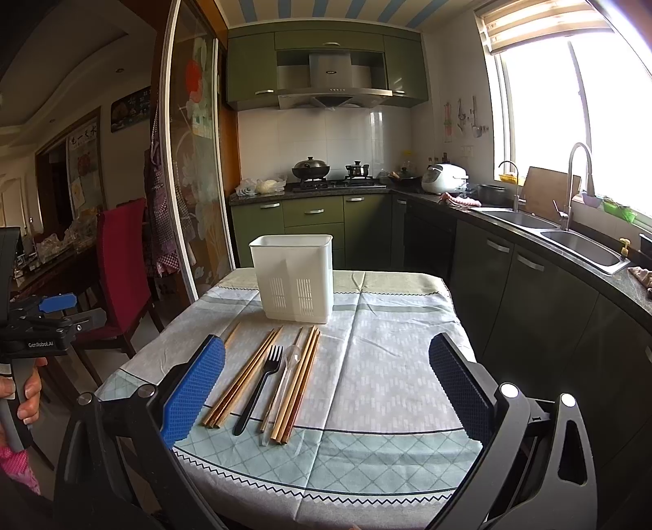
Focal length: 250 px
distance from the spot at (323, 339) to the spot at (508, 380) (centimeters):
89
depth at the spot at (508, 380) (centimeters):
75
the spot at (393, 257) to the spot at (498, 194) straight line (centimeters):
102
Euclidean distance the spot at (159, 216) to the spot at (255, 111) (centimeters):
152
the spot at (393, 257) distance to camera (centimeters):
205
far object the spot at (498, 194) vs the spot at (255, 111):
spot at (255, 111)
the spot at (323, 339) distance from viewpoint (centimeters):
43
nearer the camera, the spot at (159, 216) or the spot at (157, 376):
spot at (157, 376)
